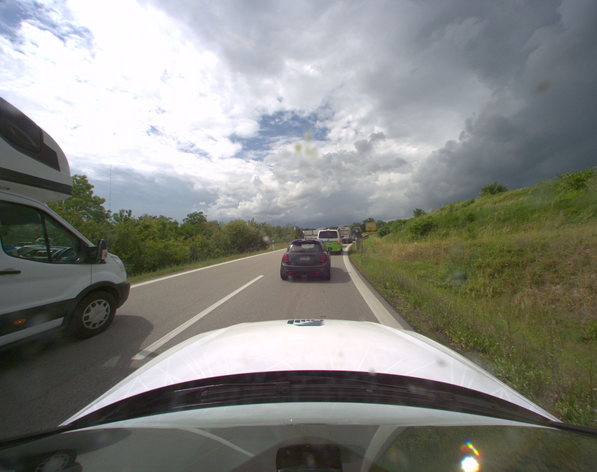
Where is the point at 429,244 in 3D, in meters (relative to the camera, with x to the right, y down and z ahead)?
(7.61, 0.60, 13.40)

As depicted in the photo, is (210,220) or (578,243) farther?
(210,220)

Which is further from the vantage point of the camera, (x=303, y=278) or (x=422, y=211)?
(x=422, y=211)

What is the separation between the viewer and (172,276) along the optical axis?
8.89 m

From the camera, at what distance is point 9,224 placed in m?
2.56

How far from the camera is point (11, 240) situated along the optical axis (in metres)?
2.98

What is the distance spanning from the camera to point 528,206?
49.2 feet

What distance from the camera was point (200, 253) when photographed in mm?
22197

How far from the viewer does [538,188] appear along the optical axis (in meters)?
21.1

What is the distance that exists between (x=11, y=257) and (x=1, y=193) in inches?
30.7

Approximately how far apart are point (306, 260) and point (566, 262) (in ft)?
22.6

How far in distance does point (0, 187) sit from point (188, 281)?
5780 millimetres

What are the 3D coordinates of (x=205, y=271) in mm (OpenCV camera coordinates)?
(-4408, 1634, 10101)

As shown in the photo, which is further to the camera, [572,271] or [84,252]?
[572,271]

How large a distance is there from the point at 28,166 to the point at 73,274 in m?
1.49

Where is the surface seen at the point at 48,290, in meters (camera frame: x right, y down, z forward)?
(-3.32, 0.72, 2.92)

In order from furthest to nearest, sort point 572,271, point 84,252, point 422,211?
point 422,211, point 572,271, point 84,252

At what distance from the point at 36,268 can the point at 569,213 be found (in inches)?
770

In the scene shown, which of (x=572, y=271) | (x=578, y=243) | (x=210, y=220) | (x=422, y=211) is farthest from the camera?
(x=422, y=211)

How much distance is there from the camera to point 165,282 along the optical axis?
7602 mm

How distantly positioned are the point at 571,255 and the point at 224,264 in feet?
42.9

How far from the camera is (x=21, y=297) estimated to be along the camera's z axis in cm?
264

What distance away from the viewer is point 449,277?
7581mm
